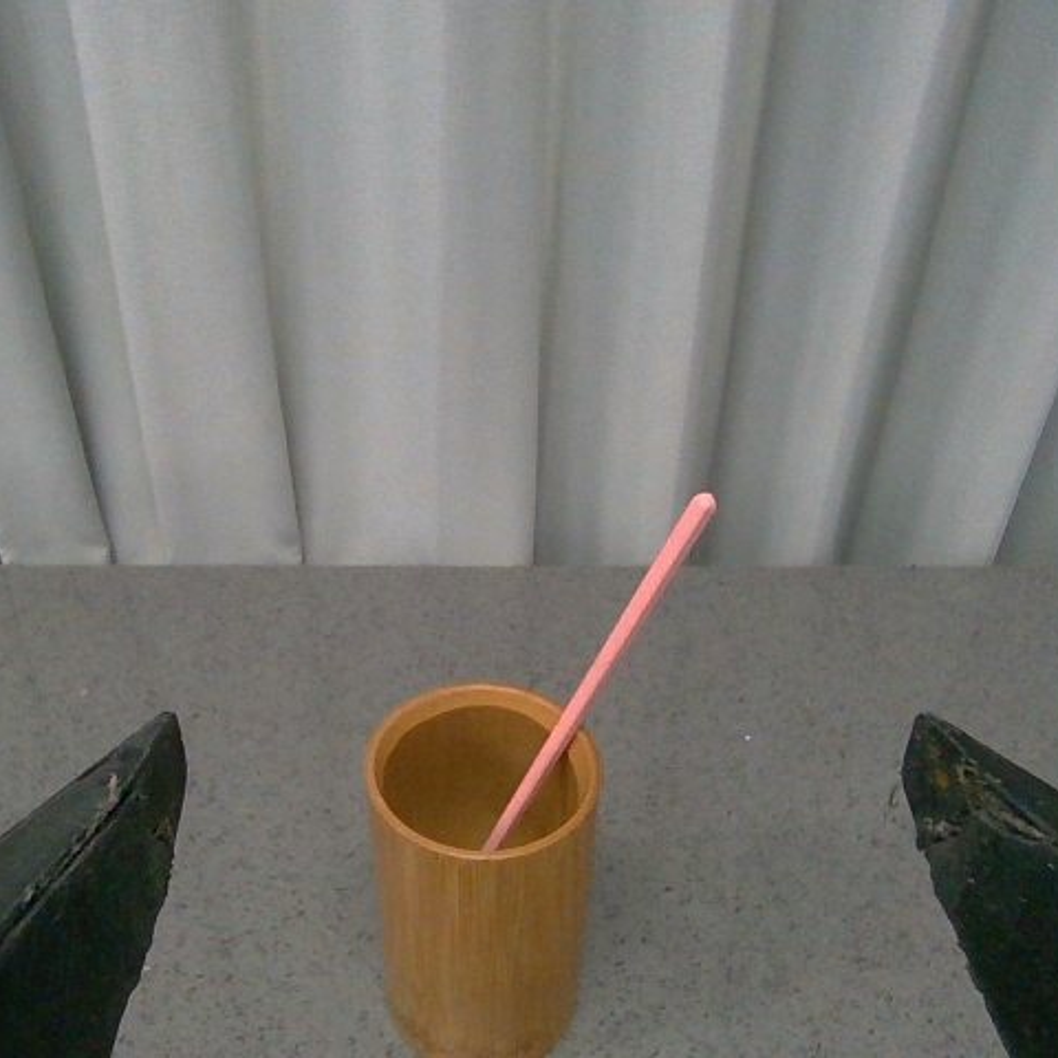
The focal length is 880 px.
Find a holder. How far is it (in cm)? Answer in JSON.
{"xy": [486, 937], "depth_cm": 28.7}
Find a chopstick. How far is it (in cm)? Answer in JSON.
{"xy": [598, 673], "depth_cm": 30.3}
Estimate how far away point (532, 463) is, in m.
0.612
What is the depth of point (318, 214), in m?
0.535
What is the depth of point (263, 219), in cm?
53.5
